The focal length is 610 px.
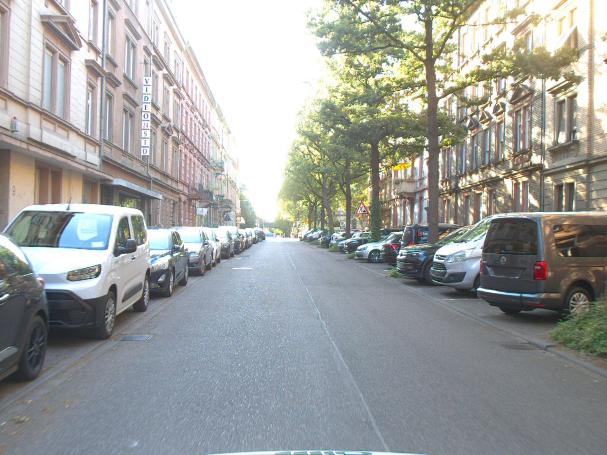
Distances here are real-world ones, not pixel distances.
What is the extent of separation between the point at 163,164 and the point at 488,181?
21.1 meters

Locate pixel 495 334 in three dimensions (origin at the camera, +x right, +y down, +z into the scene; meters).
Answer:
(2.99, 1.58, 9.60)

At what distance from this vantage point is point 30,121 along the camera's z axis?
60.9 feet

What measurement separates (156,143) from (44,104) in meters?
19.1

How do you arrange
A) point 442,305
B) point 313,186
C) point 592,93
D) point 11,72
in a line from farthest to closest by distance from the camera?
point 313,186
point 592,93
point 11,72
point 442,305

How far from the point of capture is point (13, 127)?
1732 cm

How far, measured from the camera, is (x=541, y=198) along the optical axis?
93.2ft

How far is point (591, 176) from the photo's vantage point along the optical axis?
24151 mm

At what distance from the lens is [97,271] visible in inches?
312

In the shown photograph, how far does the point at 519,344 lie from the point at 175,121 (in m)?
40.0

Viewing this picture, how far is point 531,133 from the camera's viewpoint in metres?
29.6

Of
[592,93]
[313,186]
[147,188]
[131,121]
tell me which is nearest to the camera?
[592,93]

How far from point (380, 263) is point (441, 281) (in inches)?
547

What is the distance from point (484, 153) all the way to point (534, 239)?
89.6ft

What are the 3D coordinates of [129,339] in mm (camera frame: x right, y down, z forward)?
(-2437, 1491, 8517)

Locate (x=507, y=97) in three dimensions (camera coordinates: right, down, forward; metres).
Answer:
(10.89, -6.61, 32.91)

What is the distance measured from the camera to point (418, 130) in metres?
28.6

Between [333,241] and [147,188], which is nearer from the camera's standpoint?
[147,188]

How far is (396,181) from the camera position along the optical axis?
5592 centimetres

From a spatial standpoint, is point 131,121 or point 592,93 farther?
point 131,121

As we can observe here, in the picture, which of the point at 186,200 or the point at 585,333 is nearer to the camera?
the point at 585,333

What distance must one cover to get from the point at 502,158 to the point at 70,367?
29969 mm

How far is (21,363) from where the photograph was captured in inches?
227
